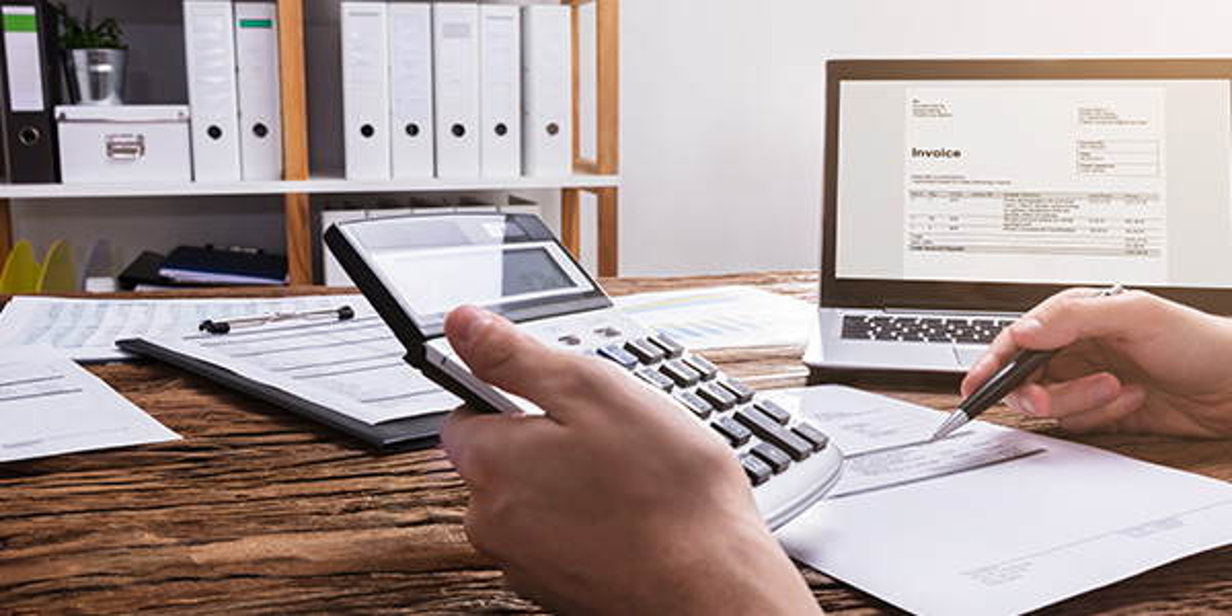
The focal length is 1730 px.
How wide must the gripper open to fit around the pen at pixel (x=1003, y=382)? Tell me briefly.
About 11 mm across.
